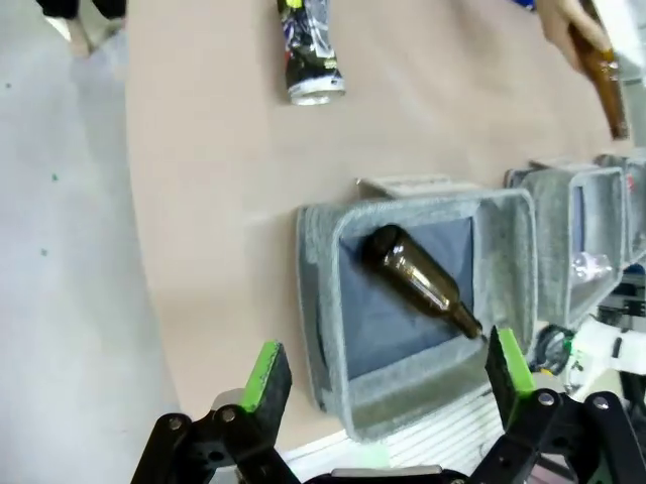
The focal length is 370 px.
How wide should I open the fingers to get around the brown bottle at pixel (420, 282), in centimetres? My estimate is 4.9 cm.
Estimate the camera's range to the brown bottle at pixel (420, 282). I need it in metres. Depth: 0.367 m.
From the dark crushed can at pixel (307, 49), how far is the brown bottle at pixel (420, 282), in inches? Roughly 10.0 in.
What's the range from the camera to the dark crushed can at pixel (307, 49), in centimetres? About 30.5 cm.
